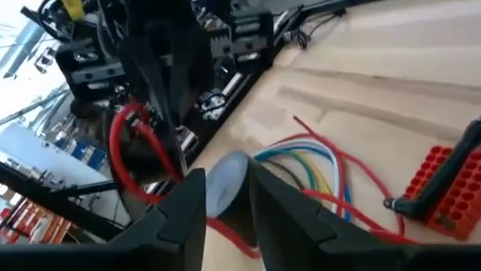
**Question:** To close the gap between the small black spool at <231, 178> and the red connector block at <456, 214> by moving only the red connector block at <456, 214>, which way should the arm slide it in the image, right or left?
**Answer:** left

**Question:** To place a cup beside the red connector block at <456, 214> on the side away from the small black spool at <231, 178>, should it go right or left of the red connector block at <456, 214> in the image?
**Answer:** right

